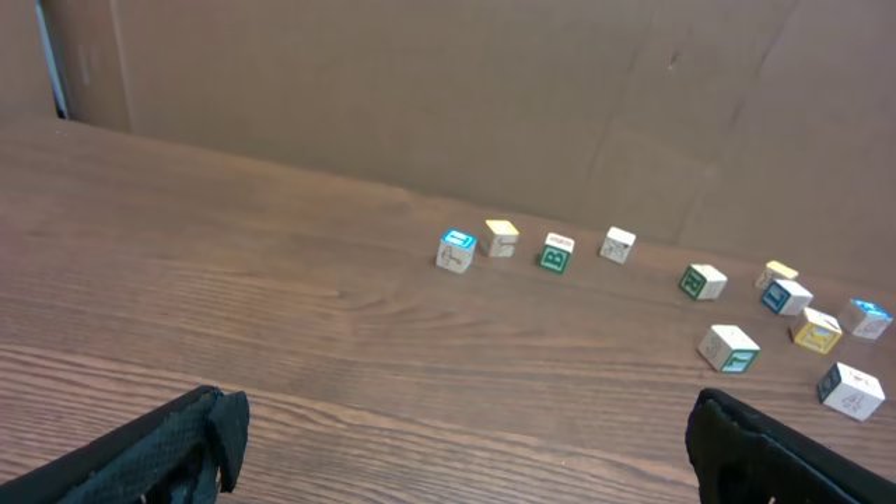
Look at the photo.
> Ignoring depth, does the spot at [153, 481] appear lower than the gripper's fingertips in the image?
Yes.
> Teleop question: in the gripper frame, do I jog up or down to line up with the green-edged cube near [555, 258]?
Down.
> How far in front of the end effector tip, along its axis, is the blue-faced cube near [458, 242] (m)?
0.342 meters.
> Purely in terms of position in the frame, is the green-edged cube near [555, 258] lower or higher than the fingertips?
Higher.
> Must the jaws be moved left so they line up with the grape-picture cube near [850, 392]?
No.
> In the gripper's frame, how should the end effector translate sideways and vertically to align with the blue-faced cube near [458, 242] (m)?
Right by 0.009 meters / down by 0.118 meters.
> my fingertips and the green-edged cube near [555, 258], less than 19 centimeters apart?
No.
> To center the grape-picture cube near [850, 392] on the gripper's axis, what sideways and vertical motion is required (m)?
Right by 0.337 meters / down by 0.199 meters.
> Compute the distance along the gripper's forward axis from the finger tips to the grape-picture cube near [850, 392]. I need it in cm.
21.8 centimeters.
